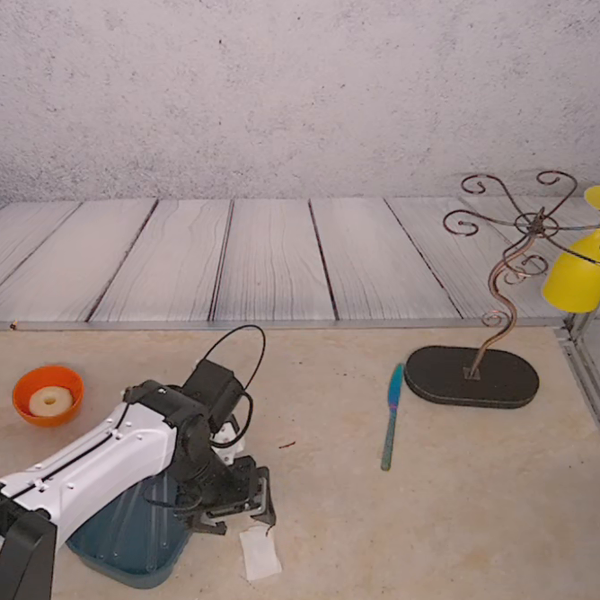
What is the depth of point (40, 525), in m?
0.493
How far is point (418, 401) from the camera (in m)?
1.111
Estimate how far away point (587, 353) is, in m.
1.246
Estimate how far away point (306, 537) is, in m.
0.965
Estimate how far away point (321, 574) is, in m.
0.927
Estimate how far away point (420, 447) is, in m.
1.066
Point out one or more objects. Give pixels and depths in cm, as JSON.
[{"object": "white wiping cloth", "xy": [259, 554], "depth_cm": 92.9}, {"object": "yellow plastic goblet", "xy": [577, 281], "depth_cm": 99.0}, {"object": "black metal scroll stand", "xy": [481, 375], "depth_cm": 113.3}, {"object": "cream ring donut", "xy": [45, 401], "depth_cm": 107.7}]
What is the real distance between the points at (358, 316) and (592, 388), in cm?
41.9
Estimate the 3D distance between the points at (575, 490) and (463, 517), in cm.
18.7
